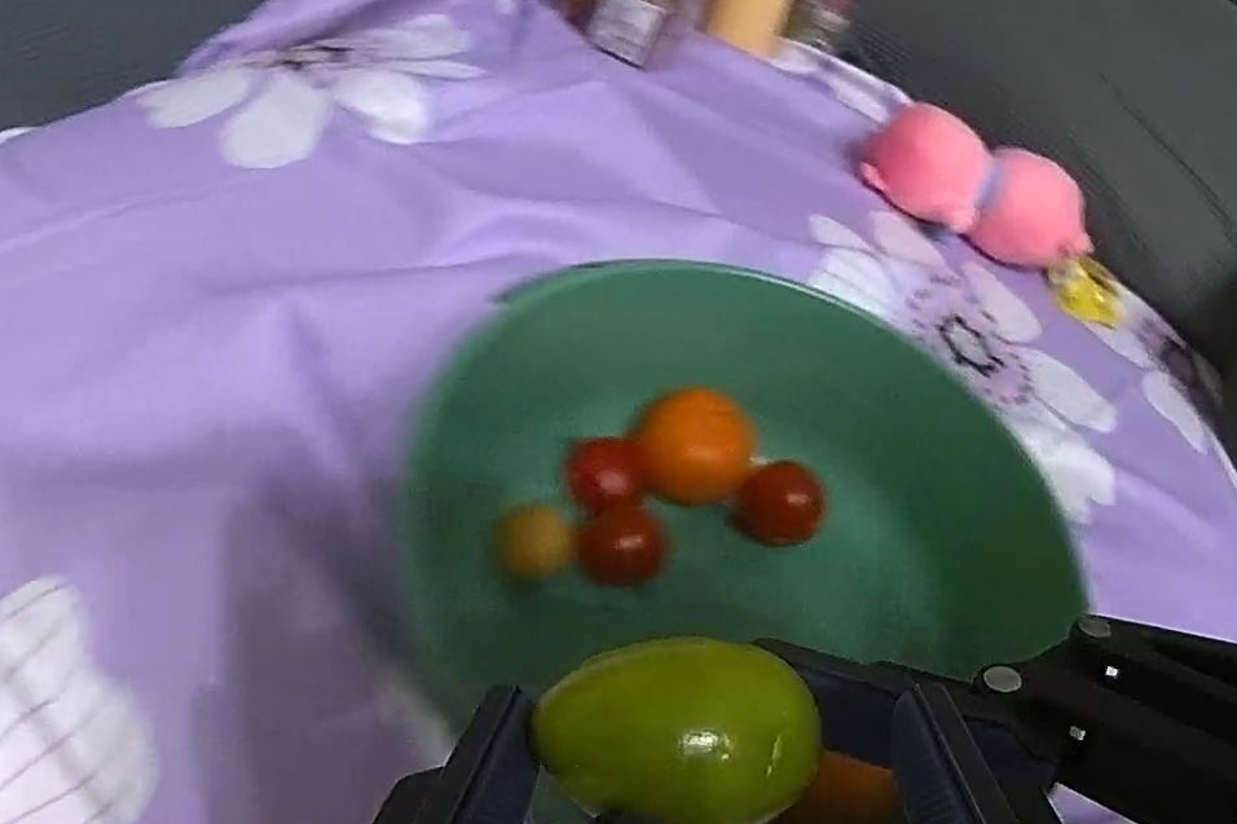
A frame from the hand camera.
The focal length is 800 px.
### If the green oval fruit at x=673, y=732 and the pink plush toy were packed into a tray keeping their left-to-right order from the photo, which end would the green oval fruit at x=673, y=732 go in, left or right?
left

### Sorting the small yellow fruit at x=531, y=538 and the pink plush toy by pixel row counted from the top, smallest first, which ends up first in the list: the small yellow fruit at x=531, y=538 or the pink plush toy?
the pink plush toy

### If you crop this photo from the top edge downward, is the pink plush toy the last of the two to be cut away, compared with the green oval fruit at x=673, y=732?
no

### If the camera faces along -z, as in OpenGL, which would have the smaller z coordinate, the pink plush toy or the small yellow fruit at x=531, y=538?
the pink plush toy

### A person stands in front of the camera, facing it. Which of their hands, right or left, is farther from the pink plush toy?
right

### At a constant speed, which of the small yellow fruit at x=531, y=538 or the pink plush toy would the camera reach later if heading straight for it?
the pink plush toy

